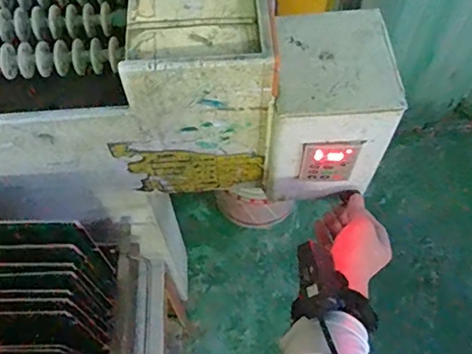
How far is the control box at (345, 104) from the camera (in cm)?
59.6
